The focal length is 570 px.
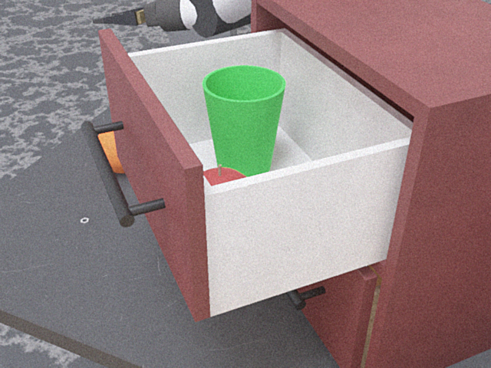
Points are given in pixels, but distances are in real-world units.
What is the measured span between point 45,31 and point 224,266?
328.6 centimetres

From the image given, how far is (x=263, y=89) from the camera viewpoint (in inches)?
22.11

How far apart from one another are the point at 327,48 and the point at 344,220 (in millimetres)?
145

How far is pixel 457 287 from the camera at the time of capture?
50.8 cm

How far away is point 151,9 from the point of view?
3.611ft

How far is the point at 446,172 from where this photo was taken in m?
0.412

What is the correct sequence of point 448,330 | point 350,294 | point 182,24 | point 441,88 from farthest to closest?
point 182,24
point 448,330
point 350,294
point 441,88

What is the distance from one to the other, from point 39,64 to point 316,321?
2738mm

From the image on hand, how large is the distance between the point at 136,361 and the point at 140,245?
179 mm

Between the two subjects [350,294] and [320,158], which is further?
[320,158]

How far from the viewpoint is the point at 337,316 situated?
21.53 inches

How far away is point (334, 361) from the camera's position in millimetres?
592

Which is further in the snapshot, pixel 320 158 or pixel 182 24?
pixel 182 24

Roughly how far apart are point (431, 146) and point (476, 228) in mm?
117

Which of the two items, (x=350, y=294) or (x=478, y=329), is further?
(x=478, y=329)

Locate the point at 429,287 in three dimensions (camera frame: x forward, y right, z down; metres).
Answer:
(0.489, 0.157, 0.089)

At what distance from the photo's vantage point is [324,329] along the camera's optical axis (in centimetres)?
58.3

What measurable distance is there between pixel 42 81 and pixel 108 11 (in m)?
1.011

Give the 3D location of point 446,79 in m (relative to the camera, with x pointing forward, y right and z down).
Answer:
(0.405, 0.142, -0.074)

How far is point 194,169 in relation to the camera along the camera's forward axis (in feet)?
1.127

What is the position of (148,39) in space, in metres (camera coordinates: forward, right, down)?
(3.242, -0.549, -0.818)

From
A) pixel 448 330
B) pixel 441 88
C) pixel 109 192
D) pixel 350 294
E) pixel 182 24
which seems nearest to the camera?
pixel 441 88

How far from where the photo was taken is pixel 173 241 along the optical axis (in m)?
0.423
